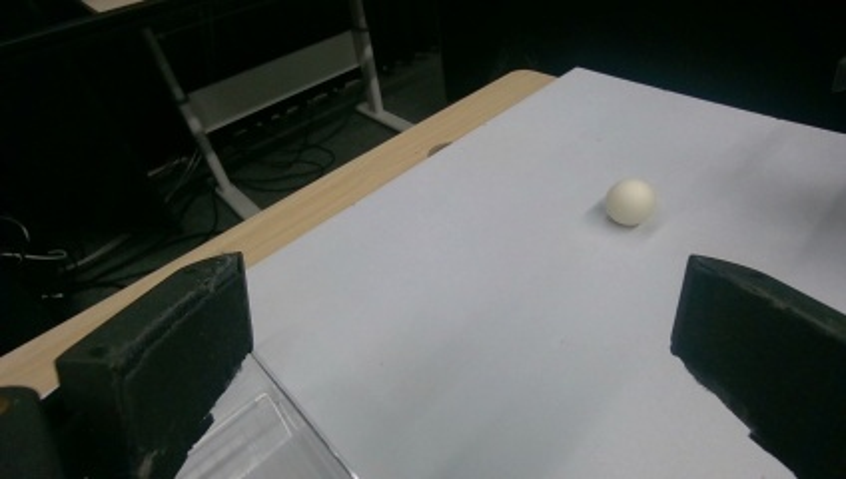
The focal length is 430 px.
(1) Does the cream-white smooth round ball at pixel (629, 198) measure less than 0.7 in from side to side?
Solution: No.
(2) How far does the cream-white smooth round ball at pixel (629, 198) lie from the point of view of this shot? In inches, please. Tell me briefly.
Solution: Depth: 14.2 in.
